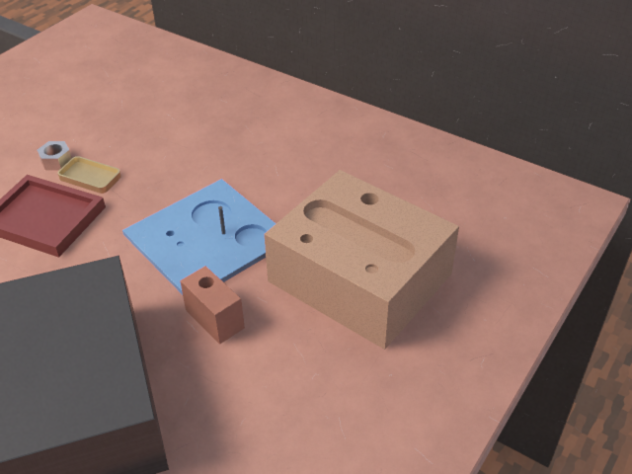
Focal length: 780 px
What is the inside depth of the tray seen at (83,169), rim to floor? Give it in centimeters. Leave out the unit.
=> 0.8
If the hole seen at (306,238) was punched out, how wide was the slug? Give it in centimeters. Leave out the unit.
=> 1.4
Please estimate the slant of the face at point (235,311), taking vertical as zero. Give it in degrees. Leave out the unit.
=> 0
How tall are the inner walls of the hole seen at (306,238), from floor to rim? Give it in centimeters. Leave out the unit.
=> 1.0
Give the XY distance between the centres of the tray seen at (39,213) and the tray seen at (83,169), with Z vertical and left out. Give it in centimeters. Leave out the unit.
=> 9.2
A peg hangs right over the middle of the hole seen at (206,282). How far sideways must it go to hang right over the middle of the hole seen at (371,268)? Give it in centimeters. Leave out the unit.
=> 17.7
